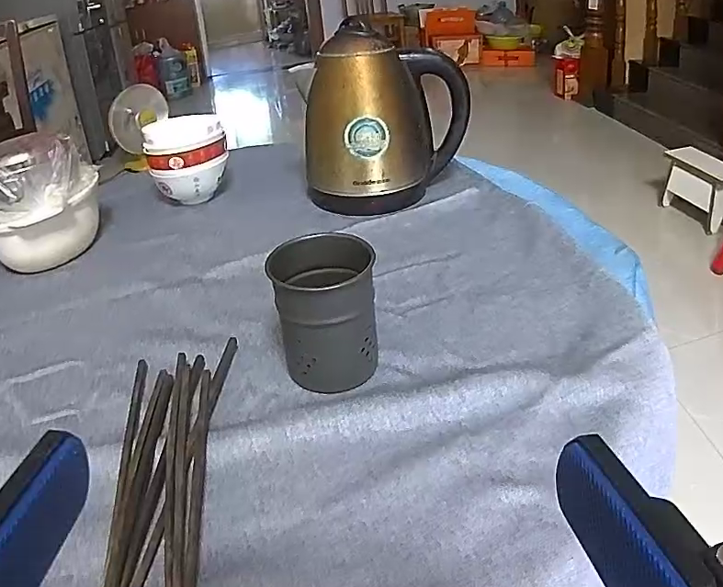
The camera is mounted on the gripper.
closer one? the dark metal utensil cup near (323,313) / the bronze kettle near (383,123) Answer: The dark metal utensil cup.
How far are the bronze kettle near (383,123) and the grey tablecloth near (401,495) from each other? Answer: About 1.4ft.
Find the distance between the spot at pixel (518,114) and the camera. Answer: About 9.8ft.
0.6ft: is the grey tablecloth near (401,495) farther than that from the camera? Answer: Yes.
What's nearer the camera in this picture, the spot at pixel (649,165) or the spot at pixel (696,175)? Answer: The spot at pixel (696,175).
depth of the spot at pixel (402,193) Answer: About 2.2ft.
